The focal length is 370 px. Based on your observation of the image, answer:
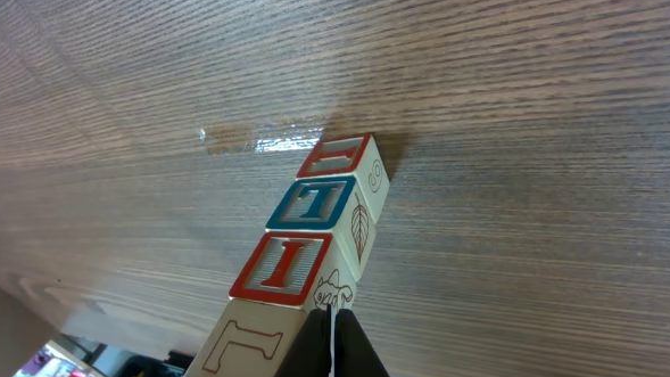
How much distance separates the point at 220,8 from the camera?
0.498 feet

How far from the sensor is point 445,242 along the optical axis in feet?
0.652

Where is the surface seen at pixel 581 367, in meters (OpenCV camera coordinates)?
(0.158, 0.114, 0.233)

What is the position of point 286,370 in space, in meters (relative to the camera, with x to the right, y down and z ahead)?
(-0.008, 0.031, 0.063)

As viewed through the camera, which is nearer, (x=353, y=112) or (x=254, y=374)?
(x=254, y=374)

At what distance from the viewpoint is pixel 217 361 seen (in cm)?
10.2

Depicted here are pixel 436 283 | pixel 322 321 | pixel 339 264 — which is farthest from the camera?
pixel 436 283

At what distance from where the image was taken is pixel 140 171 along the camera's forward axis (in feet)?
0.823

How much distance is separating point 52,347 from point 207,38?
75.61 inches

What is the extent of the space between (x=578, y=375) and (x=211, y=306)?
0.315 m

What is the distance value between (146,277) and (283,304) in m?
0.329

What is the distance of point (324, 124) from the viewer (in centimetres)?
17.4

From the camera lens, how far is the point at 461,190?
0.568ft

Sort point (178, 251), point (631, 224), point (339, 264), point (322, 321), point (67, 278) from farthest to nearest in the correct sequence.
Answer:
point (67, 278)
point (178, 251)
point (631, 224)
point (339, 264)
point (322, 321)

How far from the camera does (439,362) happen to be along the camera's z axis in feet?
0.957

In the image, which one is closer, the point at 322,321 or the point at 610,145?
the point at 322,321

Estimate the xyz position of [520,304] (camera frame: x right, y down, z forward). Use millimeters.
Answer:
(107, 67, 212)

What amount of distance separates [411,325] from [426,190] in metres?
0.132

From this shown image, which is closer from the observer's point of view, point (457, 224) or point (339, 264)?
point (339, 264)

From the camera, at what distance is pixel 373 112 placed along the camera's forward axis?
0.527 ft

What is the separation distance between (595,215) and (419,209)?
0.076 metres

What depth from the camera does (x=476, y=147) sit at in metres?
0.156

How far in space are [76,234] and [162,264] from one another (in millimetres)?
101
